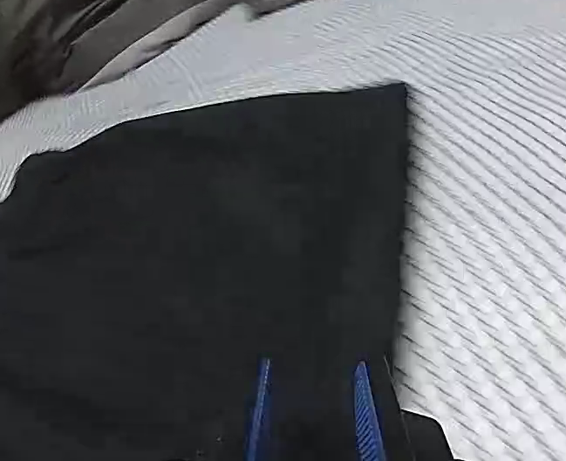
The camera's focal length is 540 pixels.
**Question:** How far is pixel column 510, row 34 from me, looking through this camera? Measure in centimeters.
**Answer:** 38.1 cm

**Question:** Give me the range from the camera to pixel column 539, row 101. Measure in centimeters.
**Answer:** 30.1 cm

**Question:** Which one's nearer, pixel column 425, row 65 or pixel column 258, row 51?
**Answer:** pixel column 425, row 65

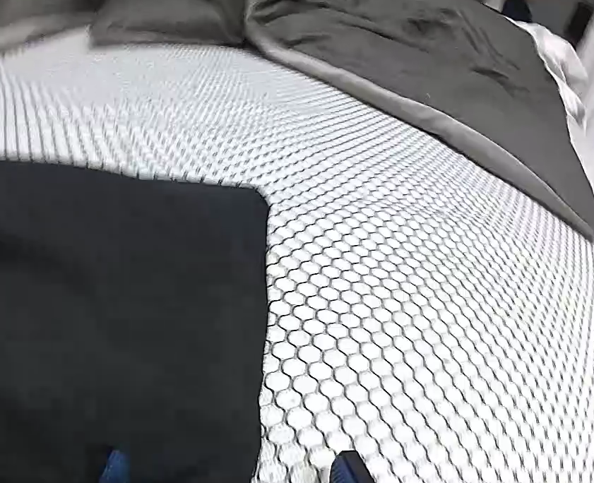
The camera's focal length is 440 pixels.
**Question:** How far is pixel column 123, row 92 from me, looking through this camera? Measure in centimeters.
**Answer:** 33.0 cm

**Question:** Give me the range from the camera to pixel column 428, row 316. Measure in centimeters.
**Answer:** 19.5 cm

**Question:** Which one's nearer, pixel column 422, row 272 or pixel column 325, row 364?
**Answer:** pixel column 325, row 364

